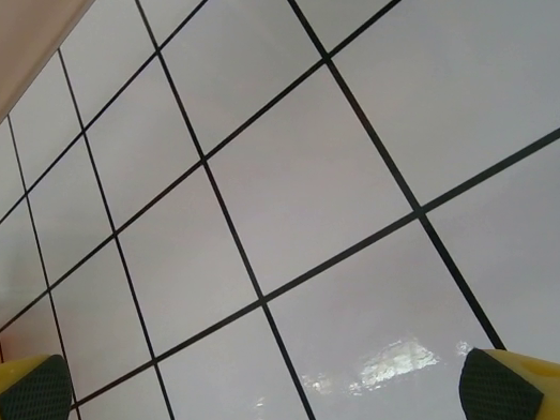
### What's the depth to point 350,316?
216 mm.

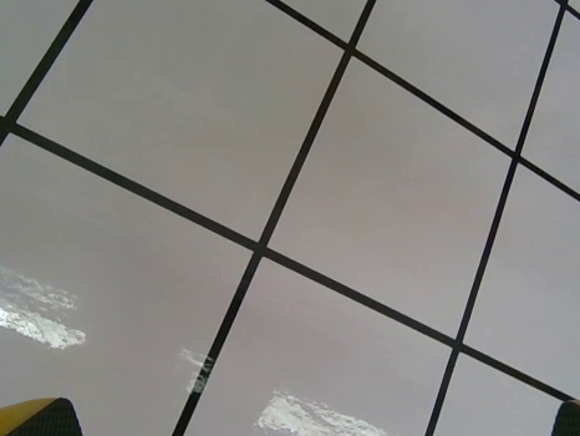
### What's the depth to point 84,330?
171 mm.

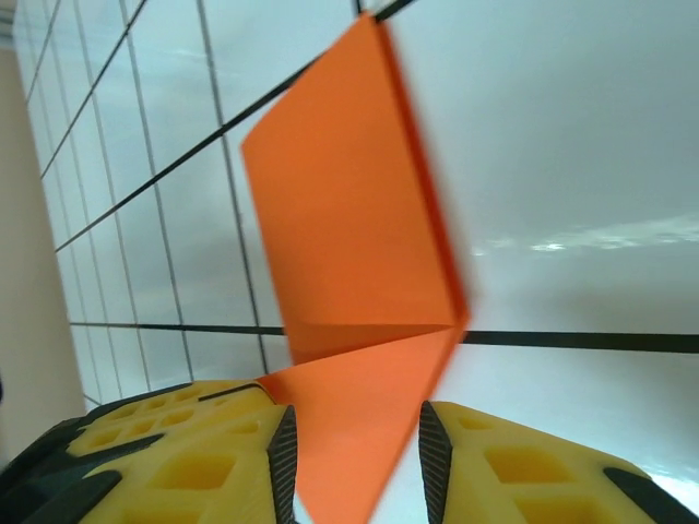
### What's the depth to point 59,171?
493 mm.

